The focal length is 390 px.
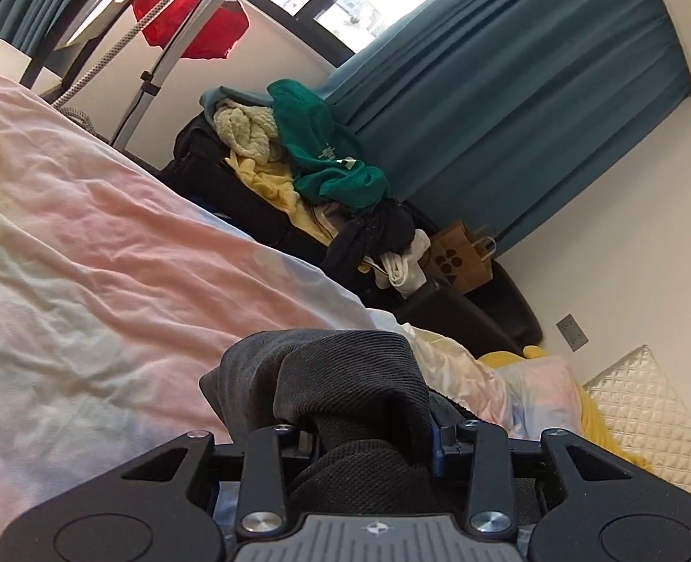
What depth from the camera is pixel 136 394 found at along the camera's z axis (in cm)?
32.1

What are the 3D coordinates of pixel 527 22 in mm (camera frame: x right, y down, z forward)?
(758, -1164, 1303)

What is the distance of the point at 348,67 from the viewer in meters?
1.42

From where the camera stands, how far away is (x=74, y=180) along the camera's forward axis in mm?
390

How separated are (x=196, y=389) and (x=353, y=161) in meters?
1.11

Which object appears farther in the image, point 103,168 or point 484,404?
point 484,404

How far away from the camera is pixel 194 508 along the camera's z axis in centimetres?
6.0

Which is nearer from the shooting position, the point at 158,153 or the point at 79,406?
the point at 79,406

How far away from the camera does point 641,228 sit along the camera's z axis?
4.831 feet

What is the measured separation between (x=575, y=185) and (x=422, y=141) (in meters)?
0.95

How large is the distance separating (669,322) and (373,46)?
163.5cm

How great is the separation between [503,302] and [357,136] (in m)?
1.04

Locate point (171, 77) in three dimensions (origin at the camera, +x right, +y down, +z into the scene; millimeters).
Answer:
(-745, -867, 1375)

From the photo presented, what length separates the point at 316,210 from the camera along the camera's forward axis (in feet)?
4.46

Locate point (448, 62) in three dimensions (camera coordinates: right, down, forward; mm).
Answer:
(406, -920, 1403)

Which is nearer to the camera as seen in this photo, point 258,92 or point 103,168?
point 103,168

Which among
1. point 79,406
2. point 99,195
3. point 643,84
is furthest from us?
point 643,84

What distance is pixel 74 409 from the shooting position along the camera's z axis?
261 millimetres

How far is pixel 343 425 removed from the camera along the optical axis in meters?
0.11

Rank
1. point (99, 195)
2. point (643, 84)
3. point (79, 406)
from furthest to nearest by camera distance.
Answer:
point (643, 84)
point (99, 195)
point (79, 406)

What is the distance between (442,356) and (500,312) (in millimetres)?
1051

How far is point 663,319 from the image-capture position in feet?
3.94

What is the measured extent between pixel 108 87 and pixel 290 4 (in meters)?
0.84
